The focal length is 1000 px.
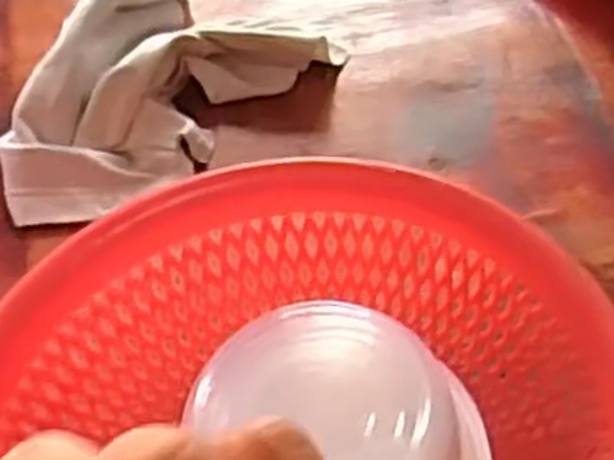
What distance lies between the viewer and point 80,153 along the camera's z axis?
0.566 m

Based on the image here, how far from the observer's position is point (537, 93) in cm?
59.4

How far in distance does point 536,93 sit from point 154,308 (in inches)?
10.73

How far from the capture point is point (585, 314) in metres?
0.389

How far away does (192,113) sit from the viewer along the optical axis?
0.605 m

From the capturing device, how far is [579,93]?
1.937 feet

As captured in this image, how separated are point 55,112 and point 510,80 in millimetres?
263

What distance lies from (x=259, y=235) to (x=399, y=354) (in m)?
0.142

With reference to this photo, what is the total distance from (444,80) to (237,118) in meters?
0.127

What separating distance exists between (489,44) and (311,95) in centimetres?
11.9

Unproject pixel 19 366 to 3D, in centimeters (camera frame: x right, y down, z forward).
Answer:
(-10.9, 5.2, 41.3)

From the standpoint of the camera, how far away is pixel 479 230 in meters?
0.412

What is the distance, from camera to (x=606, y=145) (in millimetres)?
557

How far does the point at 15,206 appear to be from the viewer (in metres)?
0.559

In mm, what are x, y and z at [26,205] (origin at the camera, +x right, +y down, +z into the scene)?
(-145, -14, 559)

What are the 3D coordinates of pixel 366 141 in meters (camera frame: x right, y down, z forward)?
(0.035, -0.052, 0.584)

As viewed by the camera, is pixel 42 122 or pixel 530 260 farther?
pixel 42 122

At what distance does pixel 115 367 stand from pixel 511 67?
305 millimetres

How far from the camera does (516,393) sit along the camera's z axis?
1.442 feet
